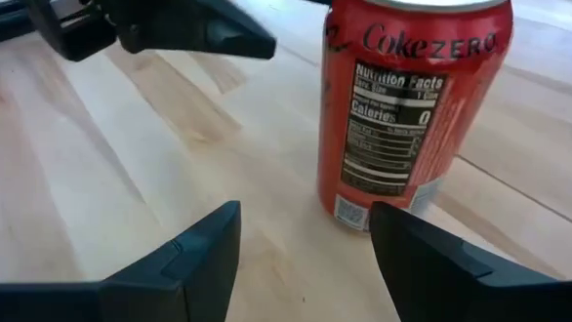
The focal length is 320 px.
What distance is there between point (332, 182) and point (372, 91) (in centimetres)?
6.0

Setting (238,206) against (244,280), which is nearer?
(238,206)

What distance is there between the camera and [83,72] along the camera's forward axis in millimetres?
317

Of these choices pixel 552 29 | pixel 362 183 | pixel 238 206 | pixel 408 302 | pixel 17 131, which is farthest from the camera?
pixel 552 29

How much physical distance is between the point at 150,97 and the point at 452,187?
249 millimetres

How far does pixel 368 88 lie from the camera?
109 mm

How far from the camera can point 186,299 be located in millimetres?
59

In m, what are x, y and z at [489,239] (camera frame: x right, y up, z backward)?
(0.110, -0.043, -0.171)

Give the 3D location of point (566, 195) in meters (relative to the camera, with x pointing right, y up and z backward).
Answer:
(0.166, -0.021, -0.187)

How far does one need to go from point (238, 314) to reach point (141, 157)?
136 mm

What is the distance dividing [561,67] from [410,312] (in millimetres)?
305

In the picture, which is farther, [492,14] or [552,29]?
[552,29]

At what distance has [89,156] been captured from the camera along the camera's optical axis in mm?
233

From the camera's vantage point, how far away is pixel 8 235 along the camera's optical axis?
0.189m

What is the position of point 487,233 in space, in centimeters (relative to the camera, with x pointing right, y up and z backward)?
(11.1, -4.0, -17.3)

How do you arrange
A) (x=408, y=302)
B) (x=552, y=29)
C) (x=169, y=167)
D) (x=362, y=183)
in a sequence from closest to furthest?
1. (x=408, y=302)
2. (x=362, y=183)
3. (x=169, y=167)
4. (x=552, y=29)

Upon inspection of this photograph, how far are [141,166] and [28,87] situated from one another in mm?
185

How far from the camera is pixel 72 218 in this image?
0.642ft

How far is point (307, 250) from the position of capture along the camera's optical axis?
173 mm

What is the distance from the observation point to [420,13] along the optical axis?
0.091m

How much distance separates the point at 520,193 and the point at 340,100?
14.5cm

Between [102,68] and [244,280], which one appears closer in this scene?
[244,280]

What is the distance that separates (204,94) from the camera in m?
0.278
